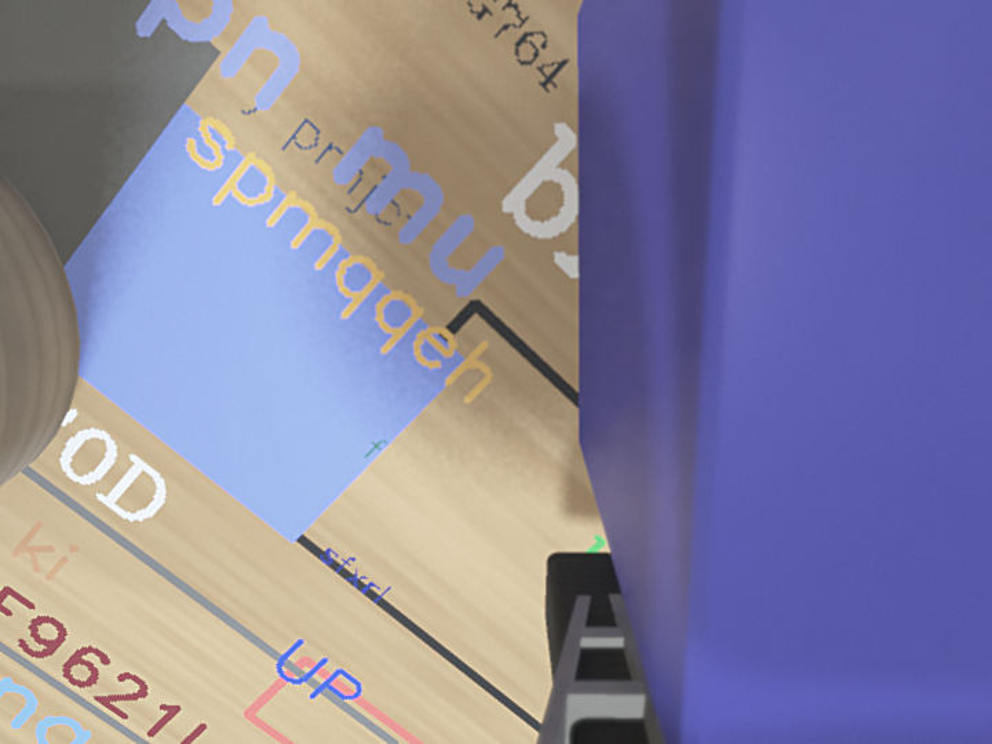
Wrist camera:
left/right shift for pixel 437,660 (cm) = 2.8 left
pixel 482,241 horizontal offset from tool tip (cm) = 1.9 left
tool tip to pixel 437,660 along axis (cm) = 1.5
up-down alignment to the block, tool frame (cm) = 4.4 up
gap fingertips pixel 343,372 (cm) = 5.1
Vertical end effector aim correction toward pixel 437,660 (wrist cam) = down
